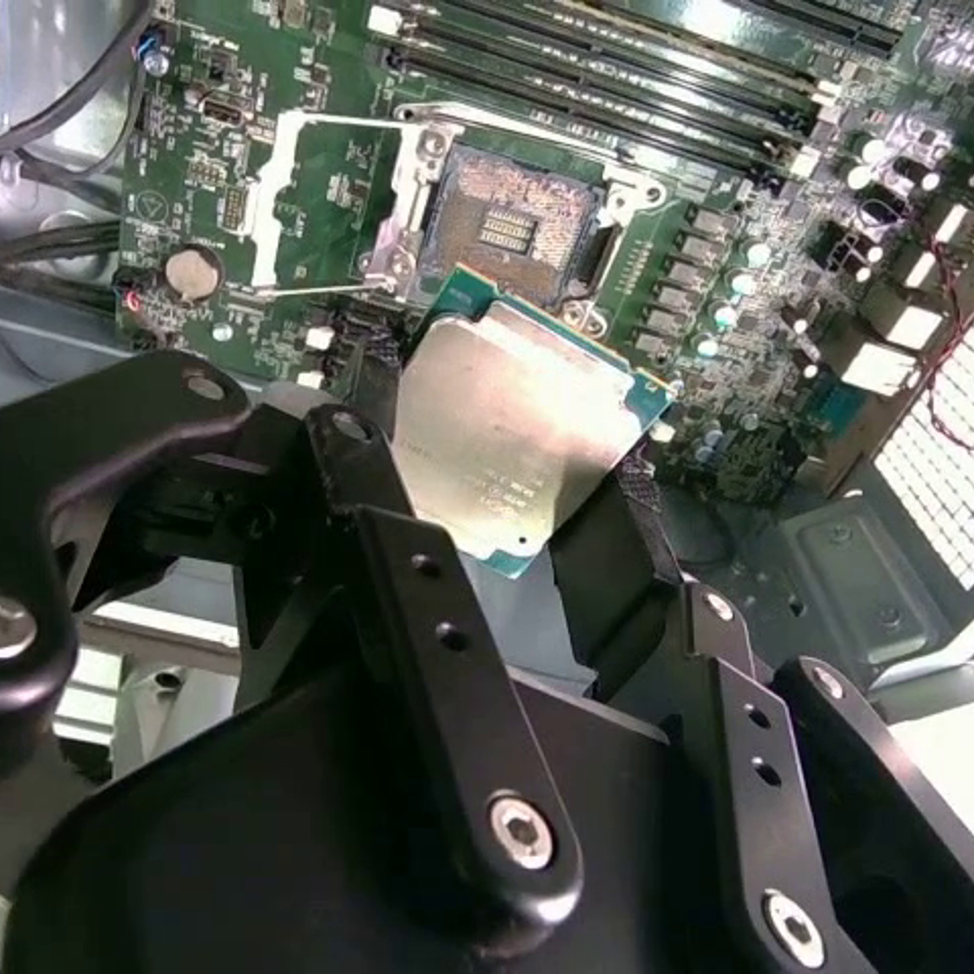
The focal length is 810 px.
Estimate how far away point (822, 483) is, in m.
0.337
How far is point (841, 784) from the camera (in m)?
0.102
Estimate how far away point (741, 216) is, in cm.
29.9
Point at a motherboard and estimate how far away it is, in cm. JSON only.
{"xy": [731, 187], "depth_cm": 29.3}
